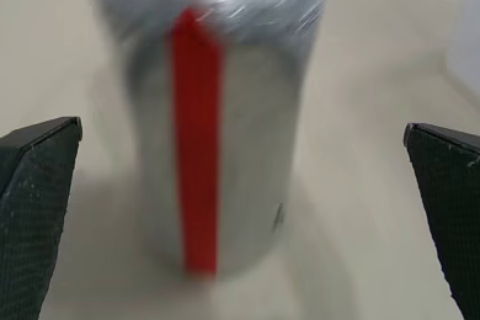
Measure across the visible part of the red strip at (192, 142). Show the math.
Physical size ~ 1.1 cm
Endpoints: (175, 142), (219, 142)
Apparent size = 219 - 175 = 44 px
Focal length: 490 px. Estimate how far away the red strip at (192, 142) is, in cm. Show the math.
Distance from the camera = focal length * physical size / apparent size = 490 * 1.1 / 44 = 12.2 cm
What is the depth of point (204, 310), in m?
0.150
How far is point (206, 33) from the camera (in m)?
0.095
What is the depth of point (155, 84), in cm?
10.9
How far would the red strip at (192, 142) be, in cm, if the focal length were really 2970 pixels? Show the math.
Distance from the camera = focal length * physical size / apparent size = 2970 * 1.1 / 44 = 74.3 cm
